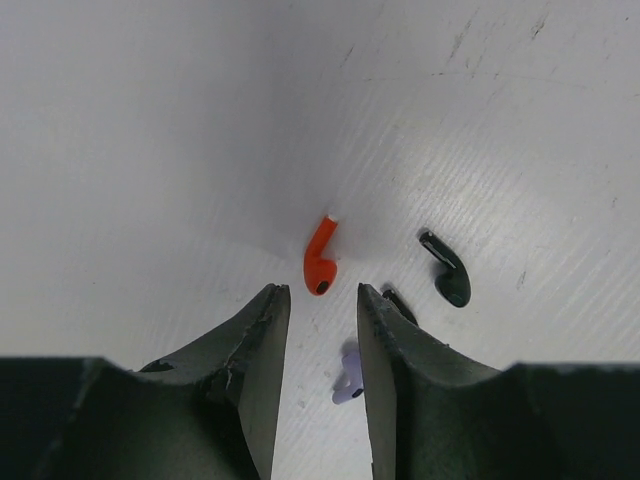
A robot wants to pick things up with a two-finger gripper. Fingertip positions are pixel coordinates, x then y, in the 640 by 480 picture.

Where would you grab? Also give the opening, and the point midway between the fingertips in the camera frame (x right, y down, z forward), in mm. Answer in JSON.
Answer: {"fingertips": [[413, 294], [489, 263]], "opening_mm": 33, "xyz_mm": [54, 15, 161]}

